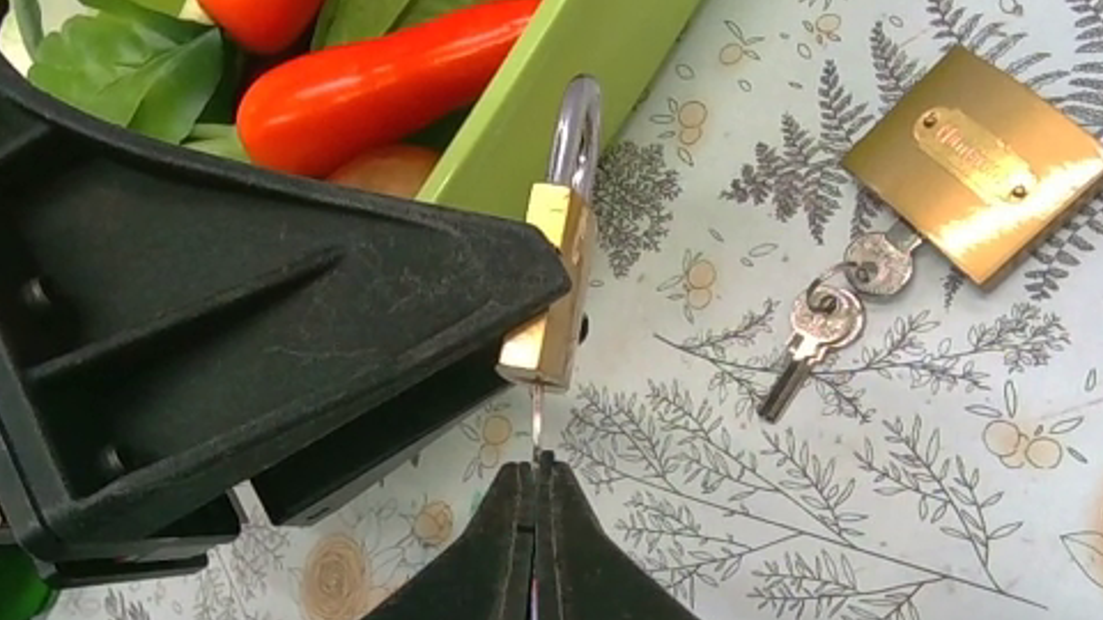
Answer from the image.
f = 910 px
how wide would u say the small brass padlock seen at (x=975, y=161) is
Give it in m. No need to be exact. About 0.06m.
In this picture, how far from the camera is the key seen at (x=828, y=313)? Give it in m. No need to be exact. About 0.27m.
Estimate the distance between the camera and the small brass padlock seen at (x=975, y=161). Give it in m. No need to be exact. About 0.24m.
